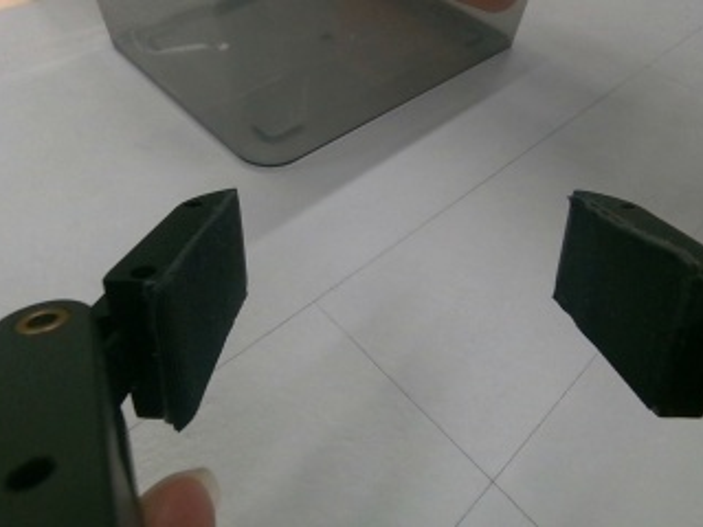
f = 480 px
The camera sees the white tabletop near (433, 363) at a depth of 7.1in.
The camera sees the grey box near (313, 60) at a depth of 11.7in.
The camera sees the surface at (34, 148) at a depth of 9.3in.
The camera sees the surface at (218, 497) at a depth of 5.9in.
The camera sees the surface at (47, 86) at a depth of 10.5in.
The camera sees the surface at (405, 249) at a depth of 8.4in.
